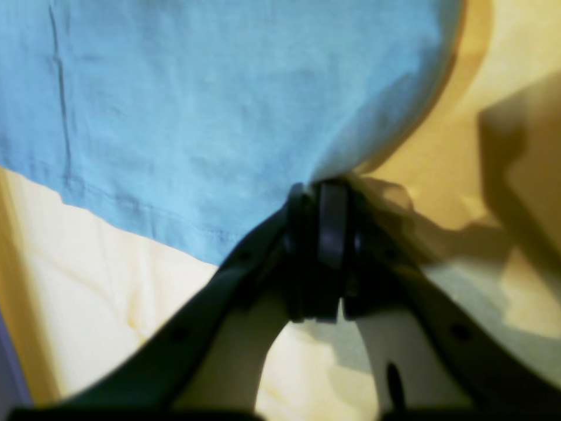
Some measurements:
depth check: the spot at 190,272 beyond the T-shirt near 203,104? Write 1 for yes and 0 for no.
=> 1
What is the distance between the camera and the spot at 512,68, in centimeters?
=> 7.6 centimeters, roughly.
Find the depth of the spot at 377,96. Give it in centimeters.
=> Maybe 9.9 centimeters.
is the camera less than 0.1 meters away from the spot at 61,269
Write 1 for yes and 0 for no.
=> 0
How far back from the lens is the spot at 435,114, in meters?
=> The camera is 0.091 meters from the spot at 435,114.
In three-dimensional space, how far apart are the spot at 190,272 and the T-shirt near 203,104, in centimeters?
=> About 8.9 centimeters, straight-line.
